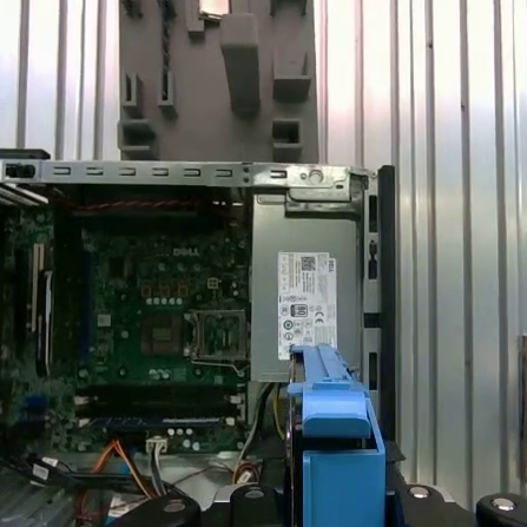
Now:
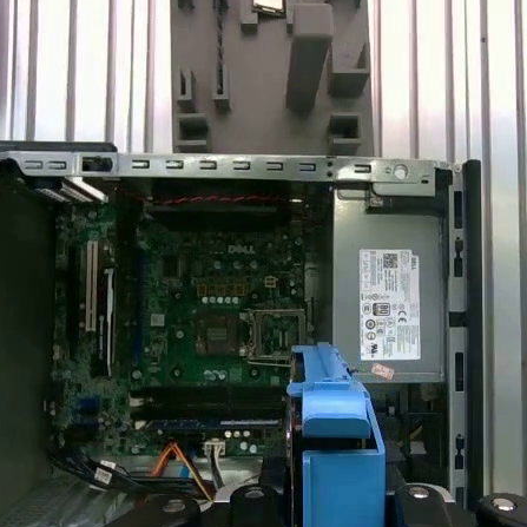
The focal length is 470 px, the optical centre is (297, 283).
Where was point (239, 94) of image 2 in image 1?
[186, 101]
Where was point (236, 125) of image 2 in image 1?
[183, 131]
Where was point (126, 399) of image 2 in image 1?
[72, 397]
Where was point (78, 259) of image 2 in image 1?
[26, 262]
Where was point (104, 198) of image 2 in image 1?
[48, 202]
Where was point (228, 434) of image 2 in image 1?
[171, 432]
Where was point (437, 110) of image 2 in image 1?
[383, 114]
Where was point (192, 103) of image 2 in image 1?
[139, 109]
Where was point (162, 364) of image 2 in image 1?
[108, 364]
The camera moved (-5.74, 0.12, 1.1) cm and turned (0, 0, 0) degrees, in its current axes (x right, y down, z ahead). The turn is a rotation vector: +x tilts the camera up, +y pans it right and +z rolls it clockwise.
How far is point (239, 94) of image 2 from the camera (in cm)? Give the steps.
In image 1: (186, 101)
Lens distortion: small
With the camera's turn undone = (186, 101) rotated by (0, 0, 0) degrees = (186, 101)
Disparity in x = 186 - 239 = -53 px
Pixels from centre = 186 - 297 = -111 px
Depth = (focal length × move right - pixels from centre × move ahead) / disparity = (470 × (-5.74) - (-111) × 1.1) / (-53) = (-2697.8 - (-122.1)) / (-53) = -2575.7 / (-53) = 48.6 cm
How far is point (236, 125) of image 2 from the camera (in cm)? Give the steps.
In image 1: (183, 131)
Lens distortion: small
With the camera's turn undone = (183, 131) rotated by (0, 0, 0) degrees = (183, 131)
Disparity in x = 183 - 236 = -53 px
Pixels from centre = 183 - 297 = -114 px
Depth = (focal length × move right - pixels from centre × move ahead) / disparity = (470 × (-5.74) - (-114) × 1.1) / (-53) = (-2697.8 - (-125.4)) / (-53) = -2572.4 / (-53) = 48.5 cm
